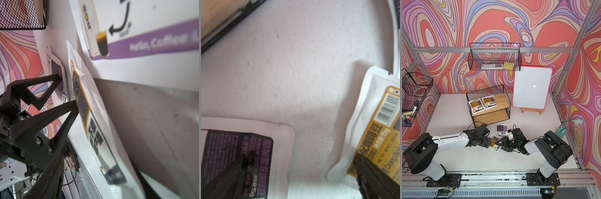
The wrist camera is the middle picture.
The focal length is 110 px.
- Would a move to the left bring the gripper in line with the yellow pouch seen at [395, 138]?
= Nope
